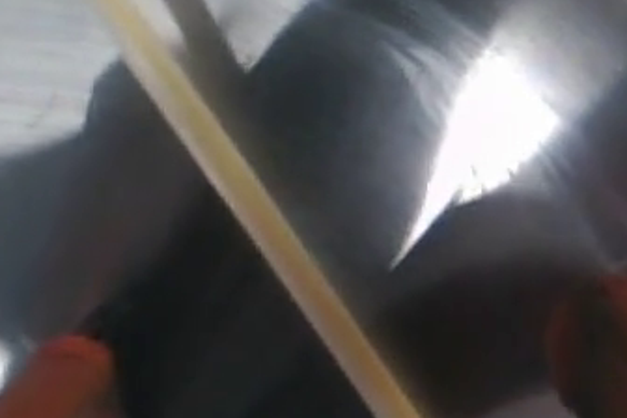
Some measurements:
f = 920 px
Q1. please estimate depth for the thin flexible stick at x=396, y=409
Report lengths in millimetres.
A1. 130

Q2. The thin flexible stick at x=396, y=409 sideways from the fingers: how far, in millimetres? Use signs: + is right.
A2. +4

